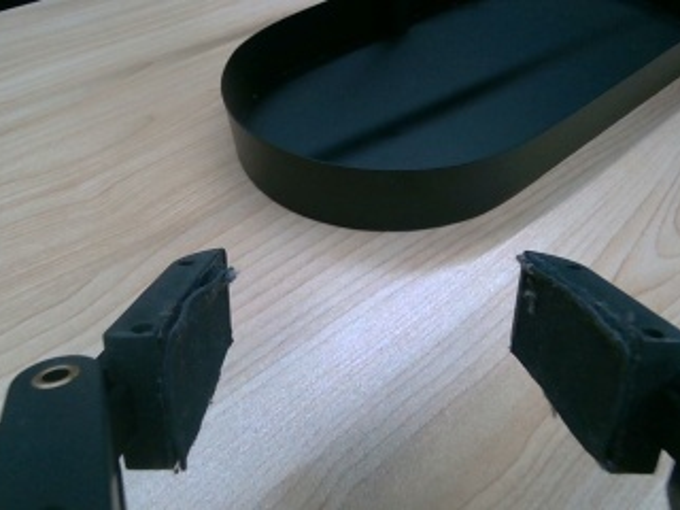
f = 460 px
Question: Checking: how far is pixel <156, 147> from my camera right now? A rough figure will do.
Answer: 23cm

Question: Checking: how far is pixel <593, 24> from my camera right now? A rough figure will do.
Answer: 29cm

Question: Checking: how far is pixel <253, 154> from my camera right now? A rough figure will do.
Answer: 18cm

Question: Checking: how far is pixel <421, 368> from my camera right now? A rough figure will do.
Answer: 14cm

